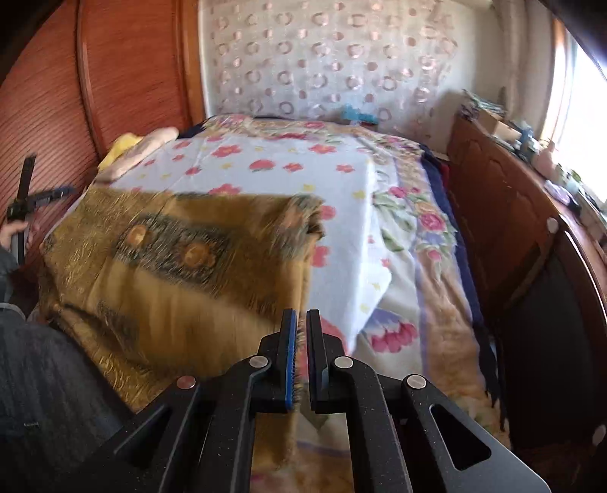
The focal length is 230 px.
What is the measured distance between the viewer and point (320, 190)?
0.352m

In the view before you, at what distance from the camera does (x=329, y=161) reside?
42.5 cm

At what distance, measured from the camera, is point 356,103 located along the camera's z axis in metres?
1.725

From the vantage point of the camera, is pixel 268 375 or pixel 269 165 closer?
pixel 268 375

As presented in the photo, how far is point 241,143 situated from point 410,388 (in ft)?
1.866

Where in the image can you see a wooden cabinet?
[504, 212]

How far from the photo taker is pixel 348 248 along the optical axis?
268 millimetres

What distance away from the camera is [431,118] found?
5.242 feet

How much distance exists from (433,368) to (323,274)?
38.5 cm

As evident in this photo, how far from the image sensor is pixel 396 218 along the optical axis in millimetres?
701

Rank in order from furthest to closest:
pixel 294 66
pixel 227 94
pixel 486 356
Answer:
pixel 227 94 > pixel 294 66 > pixel 486 356

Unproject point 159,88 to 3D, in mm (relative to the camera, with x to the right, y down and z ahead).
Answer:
(-820, -985, 887)

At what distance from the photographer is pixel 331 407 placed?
64mm

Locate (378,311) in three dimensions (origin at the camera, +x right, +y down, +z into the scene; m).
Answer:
(0.178, 0.120, 0.514)

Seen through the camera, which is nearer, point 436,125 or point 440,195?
point 440,195

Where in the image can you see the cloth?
(182, 261)

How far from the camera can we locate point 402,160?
98.6cm

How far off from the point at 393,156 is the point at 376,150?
0.091 metres

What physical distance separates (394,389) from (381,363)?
430 millimetres
